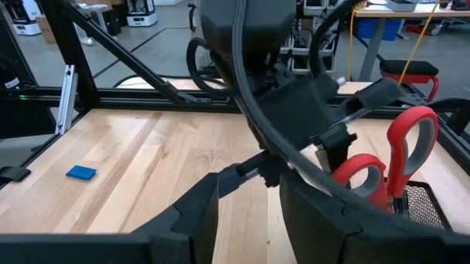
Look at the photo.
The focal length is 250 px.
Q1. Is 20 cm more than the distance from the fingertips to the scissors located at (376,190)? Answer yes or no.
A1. yes

